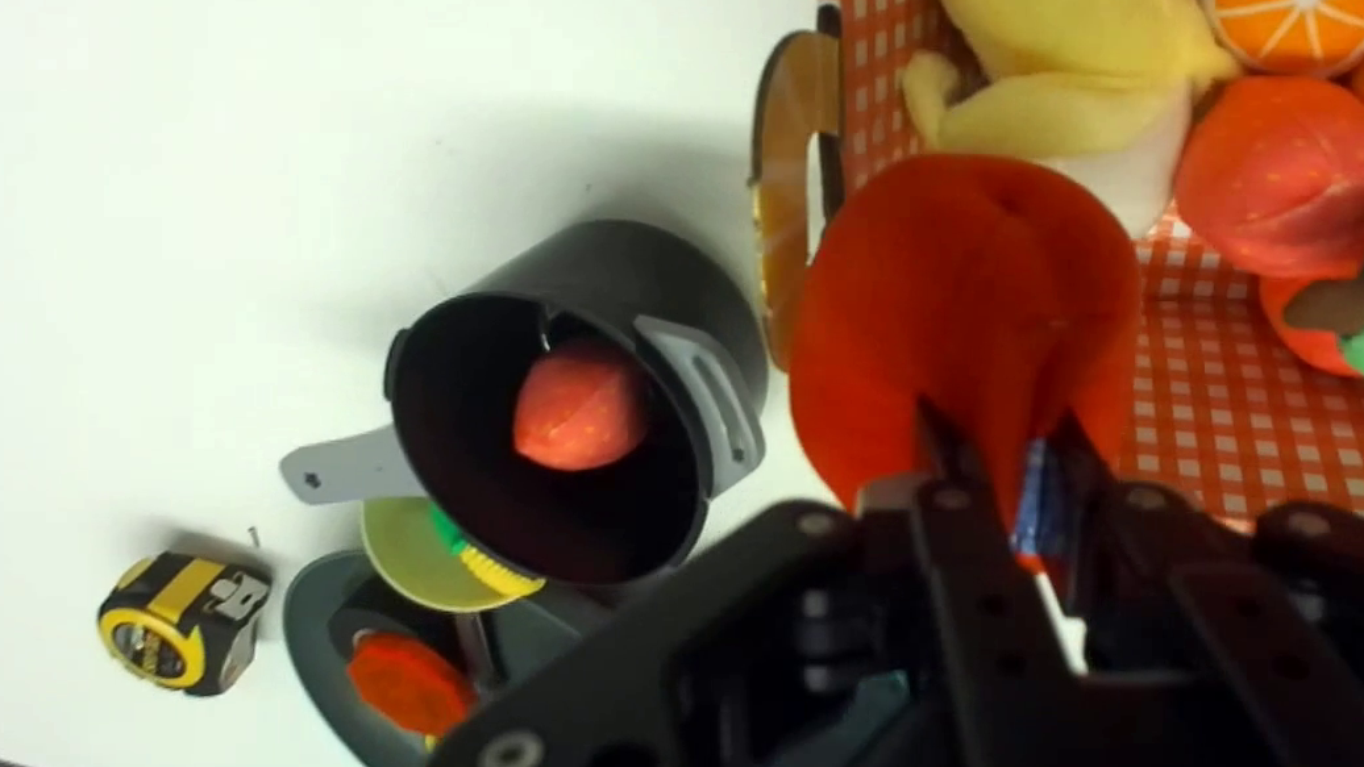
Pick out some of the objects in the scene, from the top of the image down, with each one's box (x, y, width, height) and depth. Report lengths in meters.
- black cooking pot: [283, 220, 485, 365]; 0.344 m
- light green bowl: [361, 497, 158, 116]; 0.370 m
- yellow tape measure: [97, 551, 173, 145]; 0.478 m

